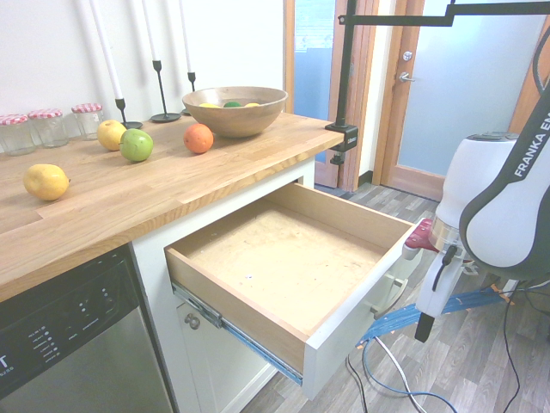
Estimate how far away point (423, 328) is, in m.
0.55
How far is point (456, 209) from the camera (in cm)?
47.0
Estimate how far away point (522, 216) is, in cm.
33.7
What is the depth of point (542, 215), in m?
0.33
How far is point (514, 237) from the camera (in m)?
0.34
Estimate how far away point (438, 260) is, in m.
0.49
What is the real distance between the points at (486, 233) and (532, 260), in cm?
4.7
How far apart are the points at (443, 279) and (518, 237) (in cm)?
14.1
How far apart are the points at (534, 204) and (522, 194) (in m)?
0.01
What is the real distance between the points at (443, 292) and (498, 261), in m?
0.12
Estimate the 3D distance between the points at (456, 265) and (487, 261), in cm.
10.3
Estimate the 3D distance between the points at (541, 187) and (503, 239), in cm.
6.2
